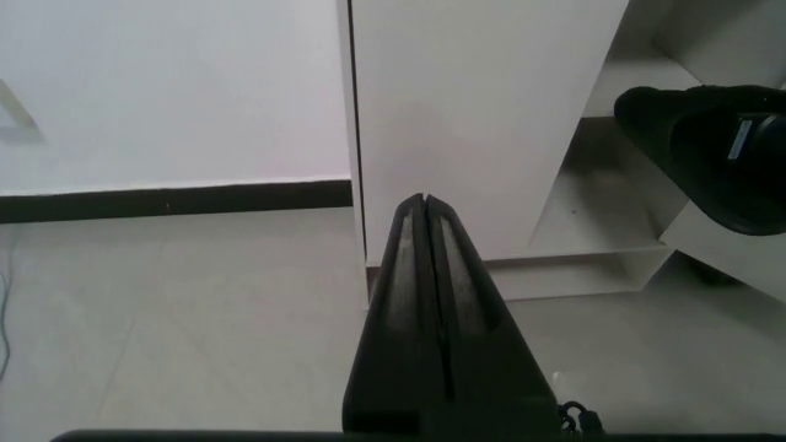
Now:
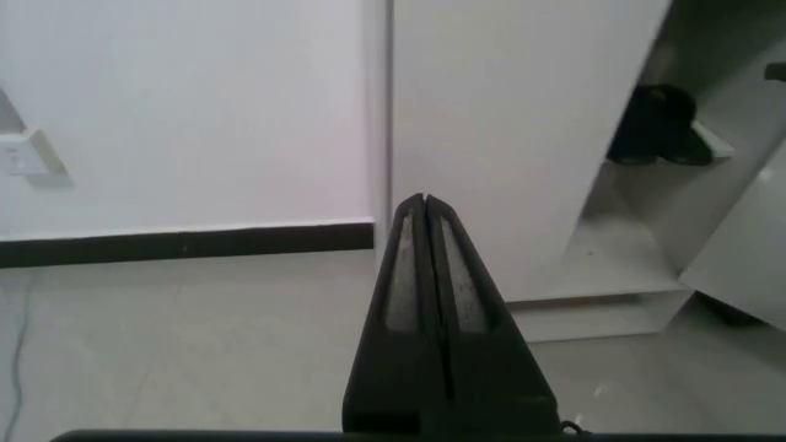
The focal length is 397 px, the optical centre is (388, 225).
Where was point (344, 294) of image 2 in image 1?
[327, 251]
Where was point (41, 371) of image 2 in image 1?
[28, 326]
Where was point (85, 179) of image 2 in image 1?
[57, 134]
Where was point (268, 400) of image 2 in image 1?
[251, 354]
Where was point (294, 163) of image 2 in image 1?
[272, 118]
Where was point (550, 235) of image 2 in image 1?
[529, 192]
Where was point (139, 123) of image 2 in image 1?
[107, 74]
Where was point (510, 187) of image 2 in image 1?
[486, 142]
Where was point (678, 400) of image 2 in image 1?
[652, 356]
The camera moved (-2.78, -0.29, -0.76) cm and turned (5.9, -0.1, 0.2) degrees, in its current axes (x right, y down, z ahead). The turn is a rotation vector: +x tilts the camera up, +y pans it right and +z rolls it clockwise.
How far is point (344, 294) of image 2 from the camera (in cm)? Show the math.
Same point in image 1: (327, 251)
Lens distortion: small
Without the rotation = (327, 251) rotated by (-5.9, 0.1, -0.2) degrees = (327, 293)
Parallax in x = 327 - 344 = -17 px
Pixels from centre = 327 - 388 = -61 px
Depth = (focal length * move right - pixels from centre * move ahead) / parallax = (397 * (-2.78) - (-61) * (-0.76)) / (-17) = (-1103.66 - 46.36) / (-17) = -1150.02 / (-17) = 67.6 cm
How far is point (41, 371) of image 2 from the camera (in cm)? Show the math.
Same point in image 1: (28, 326)
Lens distortion: small
Without the rotation = (28, 326) rotated by (-5.9, 0.1, -0.2) degrees = (18, 372)
Parallax in x = 18 - 41 = -23 px
Pixels from centre = 18 - 388 = -370 px
Depth = (focal length * move right - pixels from centre * move ahead) / parallax = (397 * (-2.78) - (-370) * (-0.76)) / (-23) = (-1103.66 - 281.2) / (-23) = -1384.86 / (-23) = 60.2 cm
